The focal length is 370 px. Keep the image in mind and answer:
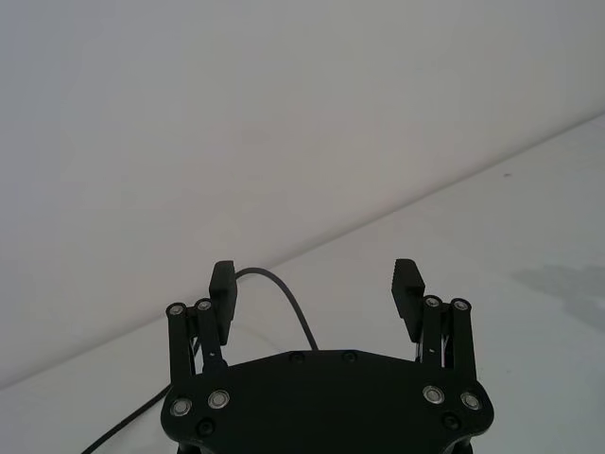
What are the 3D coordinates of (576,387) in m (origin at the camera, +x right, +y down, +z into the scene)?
(0.190, 0.110, 0.254)

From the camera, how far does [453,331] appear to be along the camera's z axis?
0.136 m

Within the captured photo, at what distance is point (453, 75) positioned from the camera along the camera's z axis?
445 mm

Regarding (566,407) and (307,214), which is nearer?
(566,407)

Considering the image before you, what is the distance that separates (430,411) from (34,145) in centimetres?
32.8

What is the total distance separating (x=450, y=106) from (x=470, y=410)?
0.447 metres

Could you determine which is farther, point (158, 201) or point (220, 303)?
point (158, 201)

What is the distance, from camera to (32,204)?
30.9 cm

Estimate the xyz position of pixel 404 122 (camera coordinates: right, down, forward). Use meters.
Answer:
(0.123, -0.127, 0.445)

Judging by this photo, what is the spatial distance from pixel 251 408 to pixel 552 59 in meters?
0.614

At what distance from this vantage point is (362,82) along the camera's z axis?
39.2 centimetres

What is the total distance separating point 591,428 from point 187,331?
0.846 ft

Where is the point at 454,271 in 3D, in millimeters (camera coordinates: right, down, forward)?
(158, 45, 384)

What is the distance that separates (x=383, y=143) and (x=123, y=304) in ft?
1.139

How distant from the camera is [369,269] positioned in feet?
1.403

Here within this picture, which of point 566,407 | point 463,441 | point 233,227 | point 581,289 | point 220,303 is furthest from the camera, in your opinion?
point 233,227

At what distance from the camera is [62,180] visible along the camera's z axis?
309 mm

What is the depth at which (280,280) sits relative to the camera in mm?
431

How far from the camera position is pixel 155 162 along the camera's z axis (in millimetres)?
335

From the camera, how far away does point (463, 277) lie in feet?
1.222

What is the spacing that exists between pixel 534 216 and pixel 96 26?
46.6cm

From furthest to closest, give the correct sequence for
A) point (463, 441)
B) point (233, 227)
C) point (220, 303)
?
point (233, 227) > point (220, 303) > point (463, 441)
